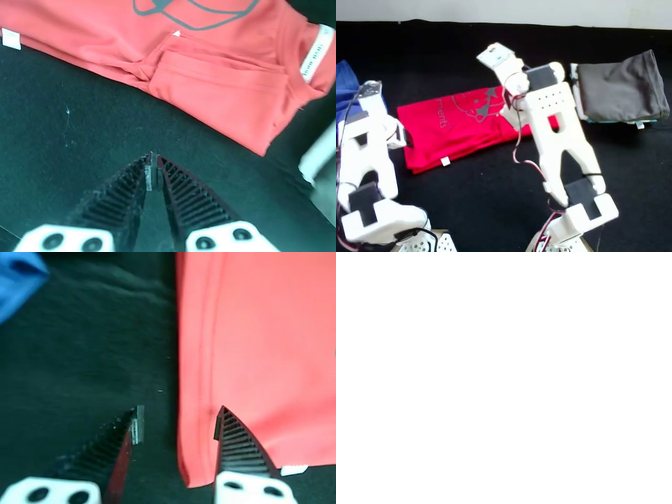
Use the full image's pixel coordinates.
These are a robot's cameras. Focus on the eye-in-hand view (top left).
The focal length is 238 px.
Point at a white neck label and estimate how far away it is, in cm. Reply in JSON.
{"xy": [314, 55], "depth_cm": 22.5}
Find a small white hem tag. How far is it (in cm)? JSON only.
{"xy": [9, 39], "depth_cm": 21.4}
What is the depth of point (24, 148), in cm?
24.4
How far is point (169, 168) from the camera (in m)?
0.119
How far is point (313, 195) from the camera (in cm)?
21.8
